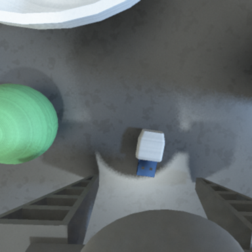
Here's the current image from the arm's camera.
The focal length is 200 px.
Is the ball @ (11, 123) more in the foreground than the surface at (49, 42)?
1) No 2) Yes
2
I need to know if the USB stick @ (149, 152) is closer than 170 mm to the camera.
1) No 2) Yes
2
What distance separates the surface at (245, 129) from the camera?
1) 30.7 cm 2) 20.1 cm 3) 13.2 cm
3
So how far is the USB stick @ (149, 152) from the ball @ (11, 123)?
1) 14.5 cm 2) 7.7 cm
2
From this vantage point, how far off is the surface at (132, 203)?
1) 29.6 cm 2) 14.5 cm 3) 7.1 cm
2
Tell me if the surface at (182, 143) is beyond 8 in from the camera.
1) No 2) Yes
1
